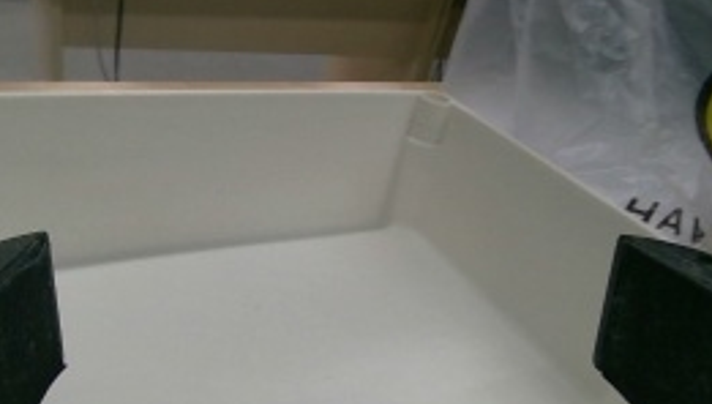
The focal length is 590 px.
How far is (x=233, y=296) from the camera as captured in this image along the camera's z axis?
0.911ft

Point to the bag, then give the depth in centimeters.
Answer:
(672,85), 31.8 centimeters

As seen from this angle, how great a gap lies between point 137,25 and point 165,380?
1.448 metres

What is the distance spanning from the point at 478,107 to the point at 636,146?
8.1 cm

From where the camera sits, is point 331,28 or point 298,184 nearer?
point 298,184

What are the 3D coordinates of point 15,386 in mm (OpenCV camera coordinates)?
(-48, 26, 75)

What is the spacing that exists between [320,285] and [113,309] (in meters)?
0.104

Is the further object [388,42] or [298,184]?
[388,42]

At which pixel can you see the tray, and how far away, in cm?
(263,372), 24.1 cm

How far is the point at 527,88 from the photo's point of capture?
33.4 centimetres

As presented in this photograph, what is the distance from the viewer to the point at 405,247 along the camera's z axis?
1.144 feet

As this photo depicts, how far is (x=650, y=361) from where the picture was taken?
0.093m

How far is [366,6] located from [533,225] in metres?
1.562

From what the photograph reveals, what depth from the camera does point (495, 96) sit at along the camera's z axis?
1.137 feet

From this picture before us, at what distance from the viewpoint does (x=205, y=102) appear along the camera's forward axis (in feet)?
0.900

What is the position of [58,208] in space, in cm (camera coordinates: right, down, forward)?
(-13.6, 0.3, 25.3)

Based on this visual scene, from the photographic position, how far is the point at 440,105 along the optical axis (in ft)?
1.115

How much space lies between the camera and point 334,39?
5.803ft
